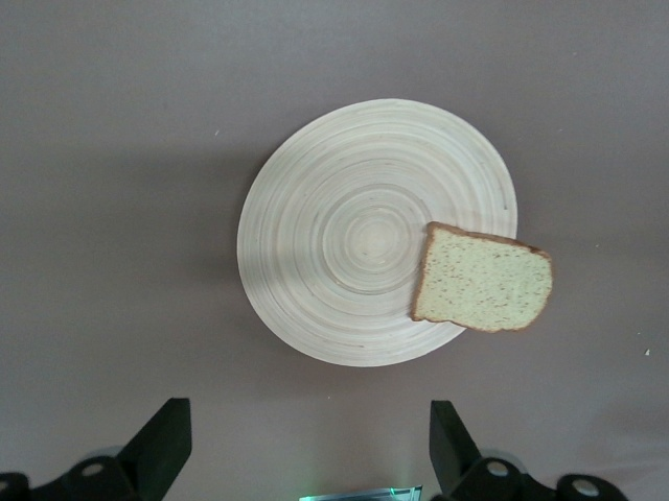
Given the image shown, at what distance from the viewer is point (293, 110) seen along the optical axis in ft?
1.29

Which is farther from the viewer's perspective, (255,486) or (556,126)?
(255,486)

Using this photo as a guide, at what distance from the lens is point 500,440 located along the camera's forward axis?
621 millimetres

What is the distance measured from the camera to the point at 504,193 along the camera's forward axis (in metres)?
0.42

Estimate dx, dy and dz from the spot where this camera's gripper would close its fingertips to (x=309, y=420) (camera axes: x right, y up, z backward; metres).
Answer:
(-0.027, -0.161, -0.381)

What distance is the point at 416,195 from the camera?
43.4 cm

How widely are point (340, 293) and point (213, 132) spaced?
0.22 metres

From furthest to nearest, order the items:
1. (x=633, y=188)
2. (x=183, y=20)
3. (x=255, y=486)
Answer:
(x=255, y=486) > (x=633, y=188) > (x=183, y=20)

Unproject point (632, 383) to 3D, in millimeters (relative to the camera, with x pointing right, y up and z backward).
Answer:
(455, -199, -619)

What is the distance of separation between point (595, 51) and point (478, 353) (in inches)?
14.85

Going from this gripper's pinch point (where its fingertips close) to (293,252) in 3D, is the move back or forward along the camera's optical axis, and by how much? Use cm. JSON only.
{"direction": "forward", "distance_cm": 26.7}

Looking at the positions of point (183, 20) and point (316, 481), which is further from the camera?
point (316, 481)

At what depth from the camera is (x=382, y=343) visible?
1.581ft

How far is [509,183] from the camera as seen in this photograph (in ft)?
1.36

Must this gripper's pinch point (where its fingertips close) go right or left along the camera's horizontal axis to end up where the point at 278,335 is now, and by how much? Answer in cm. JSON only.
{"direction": "left", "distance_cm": 5.5}

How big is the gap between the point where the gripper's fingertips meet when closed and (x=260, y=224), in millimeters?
261

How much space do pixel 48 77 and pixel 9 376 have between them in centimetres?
32.9

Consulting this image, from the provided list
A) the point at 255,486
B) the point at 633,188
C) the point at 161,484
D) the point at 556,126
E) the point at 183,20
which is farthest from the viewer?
the point at 255,486

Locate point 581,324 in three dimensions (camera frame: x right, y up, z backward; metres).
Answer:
(0.338, -0.096, -0.557)

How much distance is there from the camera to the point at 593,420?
25.09 inches

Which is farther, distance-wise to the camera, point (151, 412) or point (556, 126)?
point (151, 412)

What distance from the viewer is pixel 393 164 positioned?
41.2 centimetres

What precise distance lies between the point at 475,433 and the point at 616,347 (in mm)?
241

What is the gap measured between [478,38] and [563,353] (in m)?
0.44

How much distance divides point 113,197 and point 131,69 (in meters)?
0.12

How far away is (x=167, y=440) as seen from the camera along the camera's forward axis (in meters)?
0.13

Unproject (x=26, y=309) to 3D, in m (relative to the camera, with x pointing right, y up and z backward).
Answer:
(-0.330, -0.058, -0.425)
